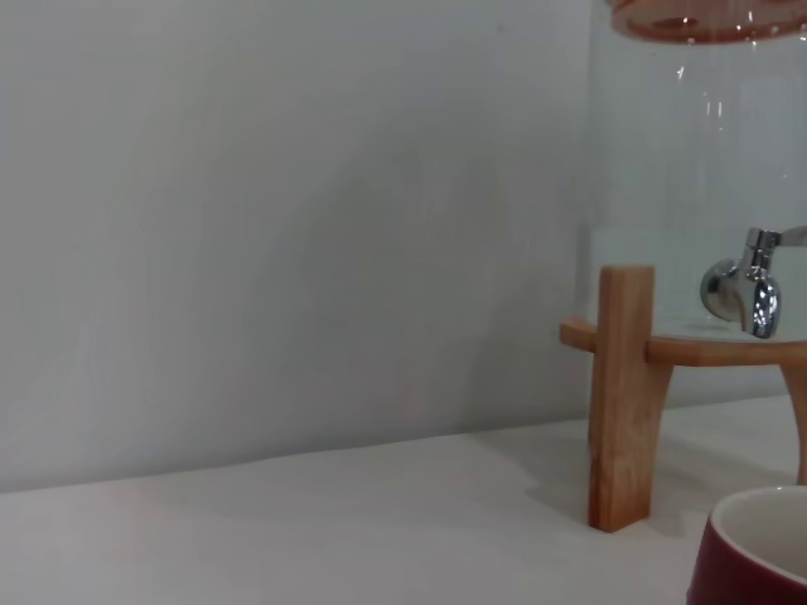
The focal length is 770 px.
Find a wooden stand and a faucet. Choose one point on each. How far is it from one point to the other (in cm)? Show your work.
Wooden stand: pixel (634, 362), depth: about 39.9 cm
Faucet: pixel (740, 290), depth: about 36.5 cm
Gap across the image: about 5.3 cm
Depth gap = 39.9 - 36.5 = 3.4 cm
Straight-line distance = sqrt(gap across the image^2 + depth gap^2) = sqrt(5.3^2 + 3.4^2) = 6.3 cm
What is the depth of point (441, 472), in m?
0.49
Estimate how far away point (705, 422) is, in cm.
63.8
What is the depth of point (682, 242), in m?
0.41
